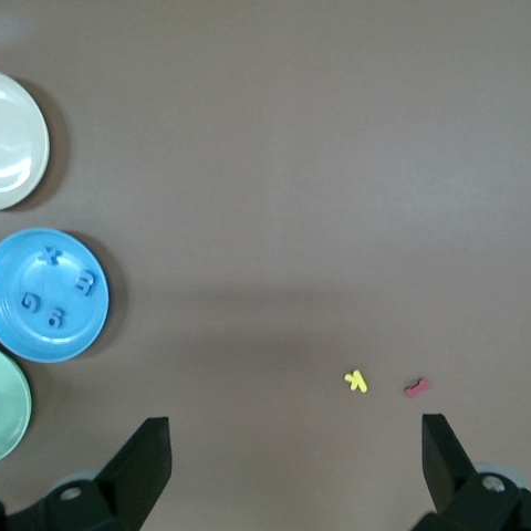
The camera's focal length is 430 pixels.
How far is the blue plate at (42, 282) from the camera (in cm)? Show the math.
Real size ≈ 19.8 cm
Opposite edges: (44, 228), (44, 361)
Apparent size = 361 − 228 = 133 px
Distance = focal length × real size ÷ apparent size = 430 × 19.8 ÷ 133 = 64.0 cm
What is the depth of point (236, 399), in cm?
64.1
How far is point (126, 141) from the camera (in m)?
0.62
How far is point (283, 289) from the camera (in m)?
0.62
